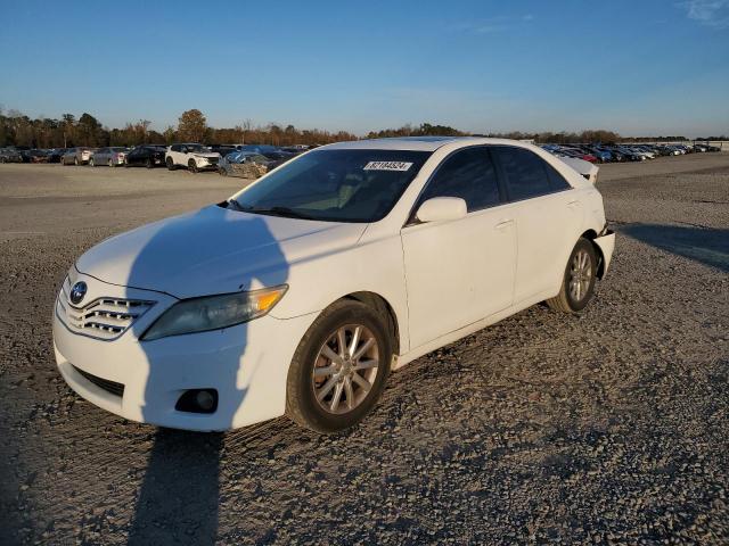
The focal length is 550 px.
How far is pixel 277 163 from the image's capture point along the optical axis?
25453 mm

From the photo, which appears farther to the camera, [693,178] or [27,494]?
[693,178]

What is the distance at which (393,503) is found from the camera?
247 cm

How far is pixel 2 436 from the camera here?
9.86 ft

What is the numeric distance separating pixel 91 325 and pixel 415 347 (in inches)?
71.6

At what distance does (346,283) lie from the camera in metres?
2.94

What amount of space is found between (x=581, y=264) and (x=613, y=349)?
98cm

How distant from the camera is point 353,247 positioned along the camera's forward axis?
3055mm

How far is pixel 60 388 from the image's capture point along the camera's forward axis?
3.56m

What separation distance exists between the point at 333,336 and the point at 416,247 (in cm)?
79

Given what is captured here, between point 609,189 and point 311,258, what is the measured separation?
1965cm

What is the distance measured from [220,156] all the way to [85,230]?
2155 cm

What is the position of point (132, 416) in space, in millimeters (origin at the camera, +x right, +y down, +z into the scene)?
(-1136, 706, 2695)

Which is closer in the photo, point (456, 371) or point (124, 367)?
point (124, 367)

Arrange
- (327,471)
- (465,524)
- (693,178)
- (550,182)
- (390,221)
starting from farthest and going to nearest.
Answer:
(693,178) → (550,182) → (390,221) → (327,471) → (465,524)

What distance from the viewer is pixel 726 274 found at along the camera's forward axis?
6438 millimetres

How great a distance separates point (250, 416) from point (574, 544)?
1532mm

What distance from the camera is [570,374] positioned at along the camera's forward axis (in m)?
3.79

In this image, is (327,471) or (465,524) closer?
(465,524)

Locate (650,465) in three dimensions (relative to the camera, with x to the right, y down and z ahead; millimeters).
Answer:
(1410, 950, 2707)

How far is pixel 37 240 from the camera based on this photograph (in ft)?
29.1

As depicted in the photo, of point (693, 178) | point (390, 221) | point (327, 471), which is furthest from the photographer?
point (693, 178)

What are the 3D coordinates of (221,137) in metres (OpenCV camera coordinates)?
(-20.56, -19.58, 79.12)
